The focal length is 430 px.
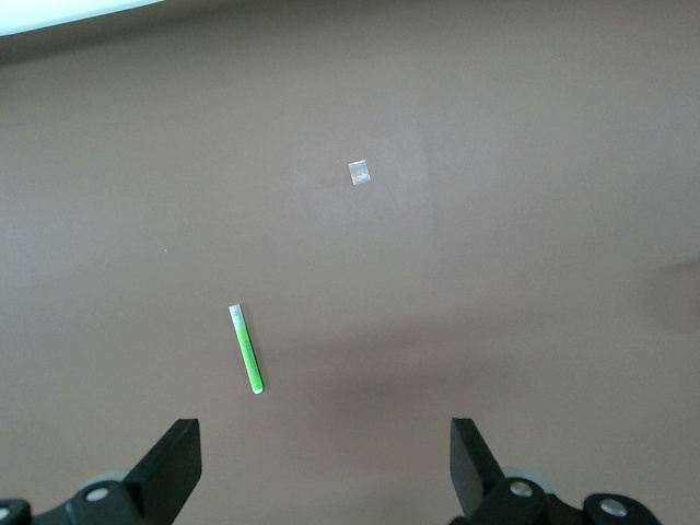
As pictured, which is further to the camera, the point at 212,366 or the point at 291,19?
the point at 212,366

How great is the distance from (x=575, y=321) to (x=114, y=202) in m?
0.67

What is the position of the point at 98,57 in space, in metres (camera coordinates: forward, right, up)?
(0.606, -0.367, 0.303)

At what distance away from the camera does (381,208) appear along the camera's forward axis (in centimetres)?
58.0

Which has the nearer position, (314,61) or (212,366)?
(314,61)

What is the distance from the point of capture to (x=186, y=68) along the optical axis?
23.38 inches

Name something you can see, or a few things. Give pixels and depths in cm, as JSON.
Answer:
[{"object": "green pen", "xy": [246, 348], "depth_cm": 61.1}]

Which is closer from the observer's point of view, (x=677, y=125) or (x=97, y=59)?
(x=677, y=125)

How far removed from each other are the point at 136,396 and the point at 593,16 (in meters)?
0.82

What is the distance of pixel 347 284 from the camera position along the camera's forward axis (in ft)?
1.95

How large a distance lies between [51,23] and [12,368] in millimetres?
521

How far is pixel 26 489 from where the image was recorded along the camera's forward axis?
26.41 inches

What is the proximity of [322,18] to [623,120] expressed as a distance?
418mm

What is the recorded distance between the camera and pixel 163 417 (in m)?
0.64

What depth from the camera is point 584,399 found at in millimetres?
570

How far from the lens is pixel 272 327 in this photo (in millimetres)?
609

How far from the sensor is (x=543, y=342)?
0.57m

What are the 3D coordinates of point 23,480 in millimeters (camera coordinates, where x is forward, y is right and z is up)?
(670, -524, -339)
